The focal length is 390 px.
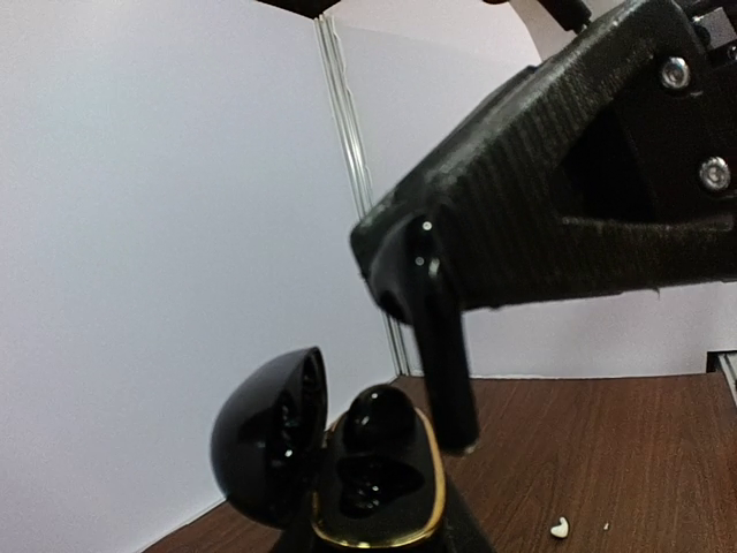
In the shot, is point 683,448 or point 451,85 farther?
point 451,85

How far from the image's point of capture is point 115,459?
0.426 meters

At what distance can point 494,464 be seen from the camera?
0.489 metres

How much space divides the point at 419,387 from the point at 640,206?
80.7cm

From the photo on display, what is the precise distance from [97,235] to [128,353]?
0.174 m

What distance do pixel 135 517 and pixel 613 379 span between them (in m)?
0.829

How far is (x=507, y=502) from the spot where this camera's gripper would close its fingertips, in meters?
0.406

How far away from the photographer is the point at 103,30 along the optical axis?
42.7 centimetres

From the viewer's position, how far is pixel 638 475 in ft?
1.206

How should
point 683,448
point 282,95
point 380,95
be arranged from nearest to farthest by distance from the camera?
point 683,448 → point 282,95 → point 380,95

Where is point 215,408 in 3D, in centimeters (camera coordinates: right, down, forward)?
(-26.3, 19.4, 57.0)

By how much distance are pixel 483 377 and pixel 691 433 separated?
1.641 ft

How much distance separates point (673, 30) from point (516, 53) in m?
0.748

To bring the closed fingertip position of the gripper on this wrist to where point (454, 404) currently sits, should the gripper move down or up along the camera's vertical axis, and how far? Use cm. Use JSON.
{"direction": "up", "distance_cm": 3.8}

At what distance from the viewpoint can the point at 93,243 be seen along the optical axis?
443 millimetres

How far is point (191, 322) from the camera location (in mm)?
559

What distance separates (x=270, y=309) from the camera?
682mm

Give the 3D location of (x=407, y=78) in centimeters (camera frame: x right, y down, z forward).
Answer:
(6.4, -46.5, 77.8)

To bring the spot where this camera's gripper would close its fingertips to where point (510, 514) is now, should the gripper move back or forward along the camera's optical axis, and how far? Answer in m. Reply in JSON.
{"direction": "forward", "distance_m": 0.292}

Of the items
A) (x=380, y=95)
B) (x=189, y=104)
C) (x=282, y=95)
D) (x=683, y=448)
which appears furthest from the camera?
(x=380, y=95)

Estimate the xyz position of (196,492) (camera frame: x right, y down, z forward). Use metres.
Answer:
(-0.289, 0.323, 0.511)

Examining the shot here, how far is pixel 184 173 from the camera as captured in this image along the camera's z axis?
0.566 metres

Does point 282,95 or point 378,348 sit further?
point 378,348

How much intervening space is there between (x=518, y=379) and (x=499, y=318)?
0.139 m

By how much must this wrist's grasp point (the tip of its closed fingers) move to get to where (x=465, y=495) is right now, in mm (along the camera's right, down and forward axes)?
(111, 214, 349)

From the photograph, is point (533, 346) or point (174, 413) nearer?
point (174, 413)

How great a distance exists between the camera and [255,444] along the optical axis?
62 millimetres
